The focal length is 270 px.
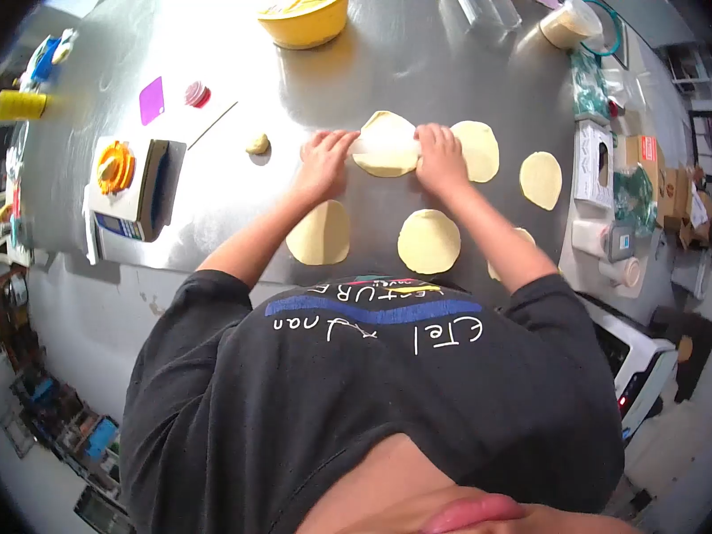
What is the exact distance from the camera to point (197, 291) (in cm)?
27.1

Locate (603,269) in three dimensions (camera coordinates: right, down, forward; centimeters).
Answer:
(73.2, 0.3, 55.9)

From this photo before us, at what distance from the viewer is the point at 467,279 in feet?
2.347

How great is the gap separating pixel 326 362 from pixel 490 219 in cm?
29.6

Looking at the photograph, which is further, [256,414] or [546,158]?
[546,158]

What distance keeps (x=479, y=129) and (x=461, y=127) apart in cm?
3.8

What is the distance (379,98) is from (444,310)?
20.26 inches

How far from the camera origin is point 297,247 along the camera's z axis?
489mm

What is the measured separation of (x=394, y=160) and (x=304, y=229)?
7.90 inches

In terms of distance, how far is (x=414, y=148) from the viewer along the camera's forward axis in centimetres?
45.1

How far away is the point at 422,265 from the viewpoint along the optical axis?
1.632 feet

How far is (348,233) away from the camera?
488 millimetres

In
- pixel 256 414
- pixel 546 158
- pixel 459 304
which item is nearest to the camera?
pixel 256 414

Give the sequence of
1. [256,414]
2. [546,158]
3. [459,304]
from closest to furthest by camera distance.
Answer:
[256,414] → [459,304] → [546,158]

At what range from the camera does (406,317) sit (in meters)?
0.222

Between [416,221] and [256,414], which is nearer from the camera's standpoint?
[256,414]

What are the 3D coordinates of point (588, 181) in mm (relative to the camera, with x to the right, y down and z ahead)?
(567, -215, 463)

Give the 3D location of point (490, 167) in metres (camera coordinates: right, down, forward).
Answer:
(0.251, -0.188, 0.445)

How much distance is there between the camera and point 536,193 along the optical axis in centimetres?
46.3

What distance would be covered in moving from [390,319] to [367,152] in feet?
1.082

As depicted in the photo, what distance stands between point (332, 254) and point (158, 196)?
394 millimetres

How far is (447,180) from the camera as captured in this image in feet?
1.196
